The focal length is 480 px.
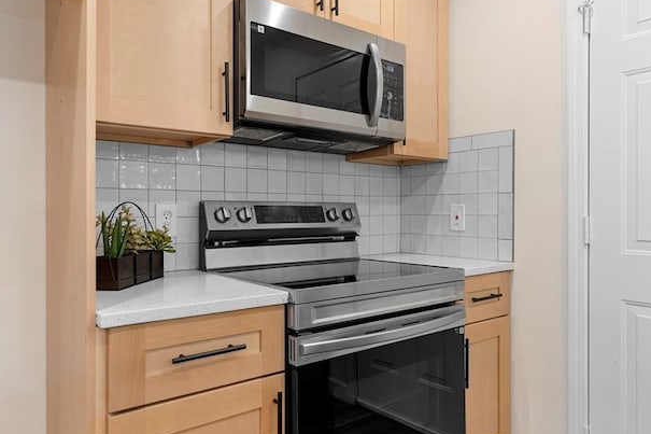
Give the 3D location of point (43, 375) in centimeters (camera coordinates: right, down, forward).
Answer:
(-84, 47, 142)

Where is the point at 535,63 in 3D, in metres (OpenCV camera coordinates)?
(0.86, -0.63, 1.99)

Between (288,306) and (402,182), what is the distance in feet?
4.44

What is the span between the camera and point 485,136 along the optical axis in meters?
2.15

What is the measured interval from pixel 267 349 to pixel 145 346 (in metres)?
0.33

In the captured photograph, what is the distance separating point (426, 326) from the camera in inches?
65.6

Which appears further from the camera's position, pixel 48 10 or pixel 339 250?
pixel 339 250

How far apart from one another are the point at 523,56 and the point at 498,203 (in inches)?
24.3

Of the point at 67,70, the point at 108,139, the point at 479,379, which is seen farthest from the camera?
the point at 479,379

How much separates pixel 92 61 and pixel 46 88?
1.34 feet

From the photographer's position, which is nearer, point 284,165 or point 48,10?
point 48,10

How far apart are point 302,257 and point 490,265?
0.77 metres

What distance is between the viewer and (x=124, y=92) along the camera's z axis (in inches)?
53.7

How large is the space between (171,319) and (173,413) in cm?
23

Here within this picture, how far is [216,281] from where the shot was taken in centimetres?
152

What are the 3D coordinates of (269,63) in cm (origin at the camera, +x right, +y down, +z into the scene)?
(-19, -51, 159)

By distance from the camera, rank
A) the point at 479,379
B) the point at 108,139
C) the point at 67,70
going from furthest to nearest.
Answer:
the point at 479,379
the point at 108,139
the point at 67,70

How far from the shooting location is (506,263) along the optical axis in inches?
80.5

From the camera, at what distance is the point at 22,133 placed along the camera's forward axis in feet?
4.55

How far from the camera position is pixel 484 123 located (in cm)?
216

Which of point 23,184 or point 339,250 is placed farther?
point 339,250

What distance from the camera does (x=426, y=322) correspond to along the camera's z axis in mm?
1672

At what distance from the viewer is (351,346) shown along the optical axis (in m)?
1.42
